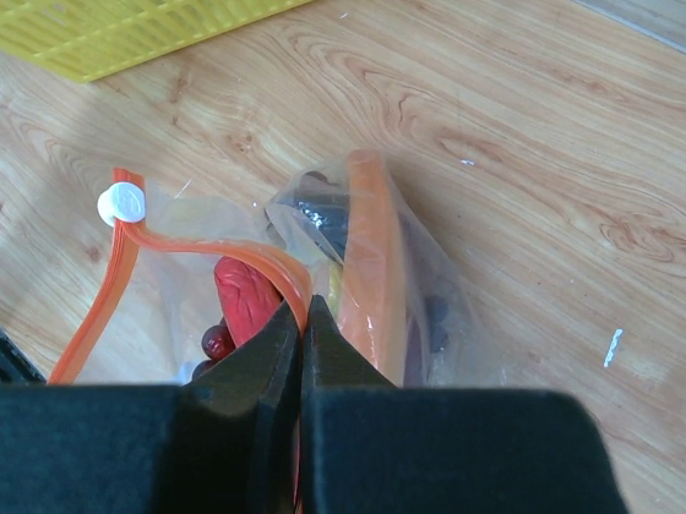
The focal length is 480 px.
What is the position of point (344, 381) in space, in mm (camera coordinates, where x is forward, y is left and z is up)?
(82, 0, -21)

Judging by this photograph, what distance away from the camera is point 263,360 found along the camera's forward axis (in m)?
0.091

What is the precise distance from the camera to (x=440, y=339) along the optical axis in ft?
1.106

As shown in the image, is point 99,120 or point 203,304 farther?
point 99,120

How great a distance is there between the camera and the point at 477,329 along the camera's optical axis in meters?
0.332

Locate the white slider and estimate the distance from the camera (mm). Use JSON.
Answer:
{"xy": [123, 203], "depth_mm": 166}

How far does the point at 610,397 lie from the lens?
0.307 meters

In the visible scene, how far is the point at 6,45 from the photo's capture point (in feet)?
1.183

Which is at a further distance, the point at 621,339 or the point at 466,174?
the point at 466,174

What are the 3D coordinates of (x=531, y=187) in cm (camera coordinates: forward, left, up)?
(33.5, -13.1, 4.8)

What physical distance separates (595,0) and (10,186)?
0.536 metres

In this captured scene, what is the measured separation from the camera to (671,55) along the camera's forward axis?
0.324m

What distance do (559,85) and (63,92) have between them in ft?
1.482

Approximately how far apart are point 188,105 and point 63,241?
17.3 centimetres

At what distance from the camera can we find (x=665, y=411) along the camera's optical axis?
0.978 feet

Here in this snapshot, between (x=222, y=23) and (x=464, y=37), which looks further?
(x=222, y=23)

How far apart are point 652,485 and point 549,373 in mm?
83

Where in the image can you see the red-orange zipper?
(201, 247)

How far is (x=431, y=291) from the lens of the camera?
34.2 cm
